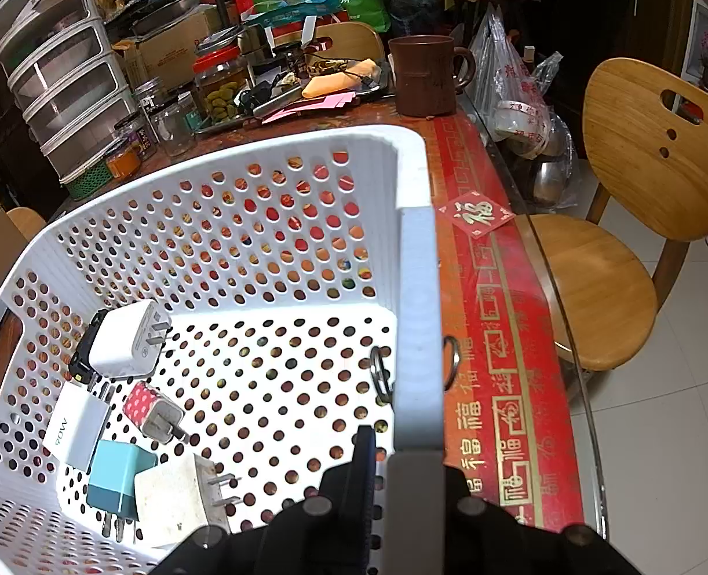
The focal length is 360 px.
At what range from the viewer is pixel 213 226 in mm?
204

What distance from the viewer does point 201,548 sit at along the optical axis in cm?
5.7

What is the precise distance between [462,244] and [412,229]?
0.617ft

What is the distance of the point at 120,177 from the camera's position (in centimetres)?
56.6

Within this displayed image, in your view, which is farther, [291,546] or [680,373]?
[680,373]

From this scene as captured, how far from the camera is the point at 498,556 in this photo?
5.1cm

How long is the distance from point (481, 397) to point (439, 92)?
412mm

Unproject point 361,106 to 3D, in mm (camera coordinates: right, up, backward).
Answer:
(6, 292, -519)

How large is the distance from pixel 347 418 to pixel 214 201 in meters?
0.144

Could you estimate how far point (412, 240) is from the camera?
0.313ft

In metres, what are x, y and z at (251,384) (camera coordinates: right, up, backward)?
(-0.065, -0.059, -0.211)

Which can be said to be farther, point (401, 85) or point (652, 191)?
point (652, 191)

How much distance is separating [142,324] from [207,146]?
0.431 m

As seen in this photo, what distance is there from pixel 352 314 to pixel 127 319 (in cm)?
17.1

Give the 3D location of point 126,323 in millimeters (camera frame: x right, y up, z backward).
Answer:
(-173, -19, -228)

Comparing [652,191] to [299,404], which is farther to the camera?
[652,191]

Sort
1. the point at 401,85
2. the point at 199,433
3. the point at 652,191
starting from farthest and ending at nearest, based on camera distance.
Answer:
the point at 652,191
the point at 401,85
the point at 199,433

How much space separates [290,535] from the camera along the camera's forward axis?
0.200 ft

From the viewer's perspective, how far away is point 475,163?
1.166 feet

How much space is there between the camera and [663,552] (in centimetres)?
46.9

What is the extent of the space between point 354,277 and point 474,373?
0.093 metres

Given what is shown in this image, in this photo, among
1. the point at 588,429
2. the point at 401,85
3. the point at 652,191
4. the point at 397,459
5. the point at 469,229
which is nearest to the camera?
the point at 397,459

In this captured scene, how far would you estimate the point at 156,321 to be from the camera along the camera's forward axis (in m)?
0.243
